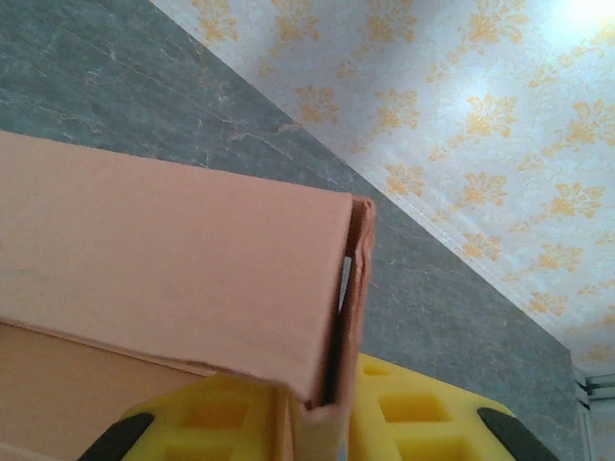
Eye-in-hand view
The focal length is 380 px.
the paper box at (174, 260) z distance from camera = 7.0 centimetres
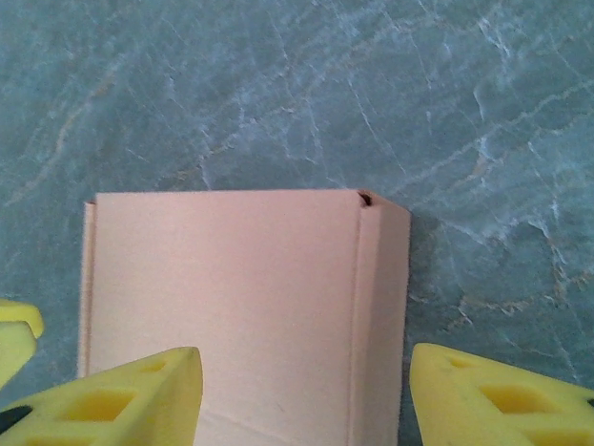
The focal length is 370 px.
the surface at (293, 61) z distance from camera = 17.8 centimetres
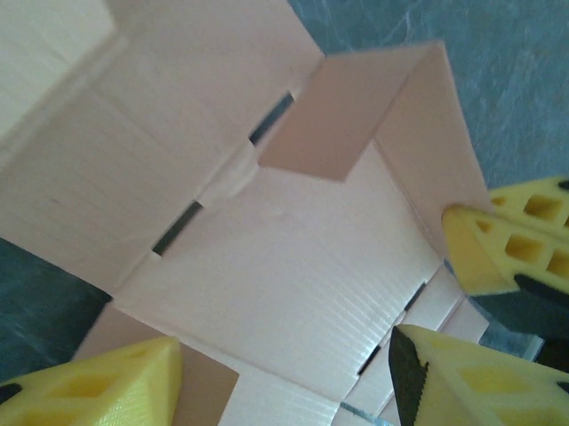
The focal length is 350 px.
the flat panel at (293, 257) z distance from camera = 14.3 centimetres
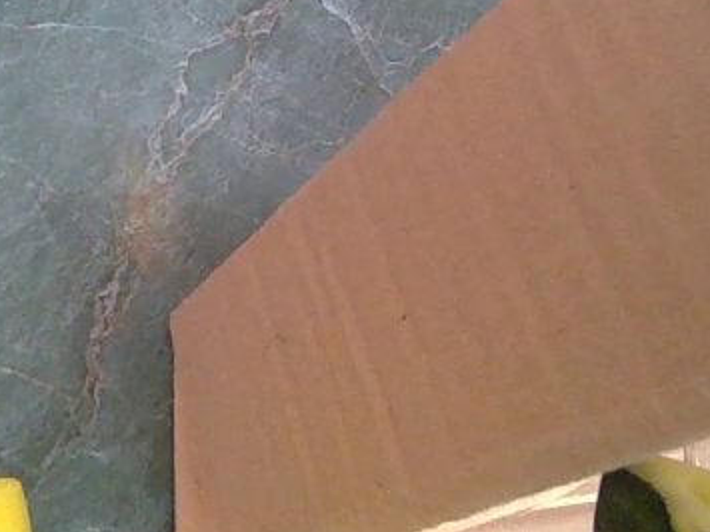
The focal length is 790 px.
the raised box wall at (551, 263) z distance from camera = 7.1 centimetres
